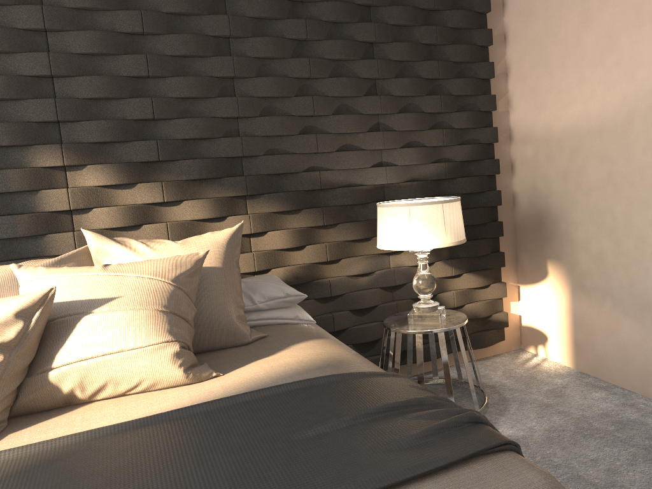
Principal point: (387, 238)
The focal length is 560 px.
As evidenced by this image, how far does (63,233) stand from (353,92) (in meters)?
1.60

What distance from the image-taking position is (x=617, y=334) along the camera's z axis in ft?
9.97

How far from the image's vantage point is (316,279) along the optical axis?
10.2 feet

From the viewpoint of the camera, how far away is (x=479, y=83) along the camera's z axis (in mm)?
3460

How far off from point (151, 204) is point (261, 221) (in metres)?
0.53

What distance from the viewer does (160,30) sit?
2.66m

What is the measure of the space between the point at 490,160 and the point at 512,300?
965 millimetres

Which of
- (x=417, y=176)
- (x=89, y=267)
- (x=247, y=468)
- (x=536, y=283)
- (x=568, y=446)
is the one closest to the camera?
(x=247, y=468)

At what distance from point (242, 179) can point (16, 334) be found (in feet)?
4.70

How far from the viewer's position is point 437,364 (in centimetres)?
327

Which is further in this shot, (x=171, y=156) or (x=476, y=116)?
(x=476, y=116)

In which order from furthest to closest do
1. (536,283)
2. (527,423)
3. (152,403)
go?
(536,283), (527,423), (152,403)

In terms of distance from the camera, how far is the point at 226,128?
284 centimetres

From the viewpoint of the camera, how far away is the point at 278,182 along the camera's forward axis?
2978 millimetres

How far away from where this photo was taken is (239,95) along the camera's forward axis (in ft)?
9.41

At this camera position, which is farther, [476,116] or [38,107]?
[476,116]

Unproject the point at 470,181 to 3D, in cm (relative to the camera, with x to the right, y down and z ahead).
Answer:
(51, -35, 346)

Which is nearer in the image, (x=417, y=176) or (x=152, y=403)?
(x=152, y=403)

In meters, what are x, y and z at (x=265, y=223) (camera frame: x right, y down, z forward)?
(-0.64, -0.08, 2.94)

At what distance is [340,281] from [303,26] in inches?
54.5

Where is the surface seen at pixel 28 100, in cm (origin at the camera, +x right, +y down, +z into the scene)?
(-157, -61, 246)

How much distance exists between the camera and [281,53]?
2908mm

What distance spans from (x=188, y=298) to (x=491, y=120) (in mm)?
2306
